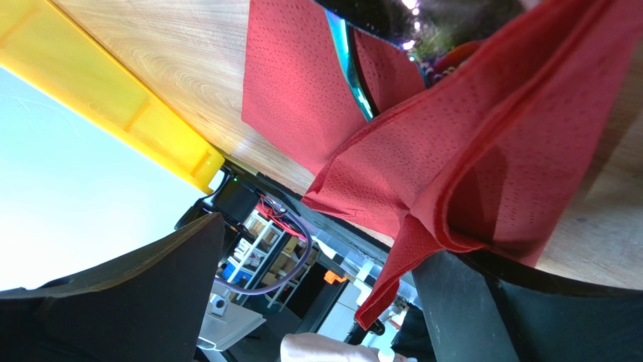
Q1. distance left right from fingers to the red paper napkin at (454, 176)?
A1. 3.5 centimetres right

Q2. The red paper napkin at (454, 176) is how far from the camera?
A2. 8.0 centimetres

